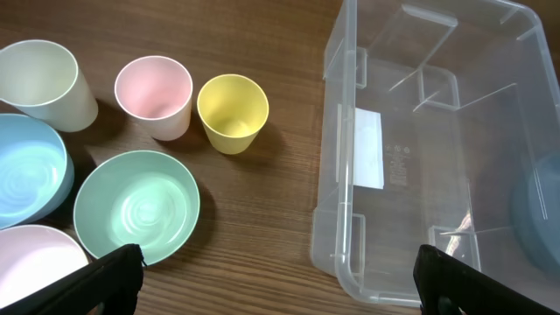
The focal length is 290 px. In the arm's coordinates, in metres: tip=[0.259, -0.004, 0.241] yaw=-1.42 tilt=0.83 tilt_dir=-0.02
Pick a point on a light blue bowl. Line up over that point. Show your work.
Light blue bowl: pixel (26, 171)
Where the gripper would land: (236, 262)
Gap right in the image ≈ -0.239 m
Gap up in the image ≈ 0.091 m
Image right, in the arm's axes = (cos(yaw), sin(yaw)) = (cos(-1.42), sin(-1.42)) = (0.150, -0.989)
Image up, in the arm's axes = (-sin(yaw), cos(yaw)) = (0.989, 0.150)
Move = gap right × image right + gap up × image up = -0.239 × (0.150, -0.989) + 0.091 × (0.989, 0.150) = (0.054, 0.250) m
Target = tip + move = (0.259, -0.004) + (0.054, 0.250) = (0.313, 0.246) m
Length of the move = √(0.054² + 0.250²) = 0.256 m
Lined up before the move (within 0.02 m)? 0.256 ≥ 0.02, so no
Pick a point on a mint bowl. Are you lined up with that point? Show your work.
Mint bowl: pixel (136, 206)
Where the gripper would land: (236, 262)
Gap right in the image ≈ -0.119 m
Gap up in the image ≈ 0.058 m
Image right, in the arm's axes = (cos(yaw), sin(yaw)) = (cos(-1.42), sin(-1.42)) = (0.150, -0.989)
Image up, in the arm's axes = (-sin(yaw), cos(yaw)) = (0.989, 0.150)
Move = gap right × image right + gap up × image up = -0.119 × (0.150, -0.989) + 0.058 × (0.989, 0.150) = (0.040, 0.126) m
Target = tip + move = (0.259, -0.004) + (0.040, 0.126) = (0.299, 0.122) m
Length of the move = √(0.040² + 0.126²) = 0.132 m
Lined up (within 0.02 m)? 0.132 ≥ 0.02, so no
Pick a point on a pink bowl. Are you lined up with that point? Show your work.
Pink bowl: pixel (35, 267)
Where the gripper would land: (236, 262)
Gap right in the image ≈ -0.203 m
Gap up in the image ≈ -0.010 m
Image right, in the arm's axes = (cos(yaw), sin(yaw)) = (cos(-1.42), sin(-1.42)) = (0.150, -0.989)
Image up, in the arm's axes = (-sin(yaw), cos(yaw)) = (0.989, 0.150)
Move = gap right × image right + gap up × image up = -0.203 × (0.150, -0.989) + (-0.010) × (0.989, 0.150) = (-0.040, 0.199) m
Target = tip + move = (0.259, -0.004) + (-0.040, 0.199) = (0.219, 0.195) m
Length of the move = √((-0.040)² + 0.199²) = 0.203 m
Lined up (within 0.02 m)? 0.203 ≥ 0.02, so no
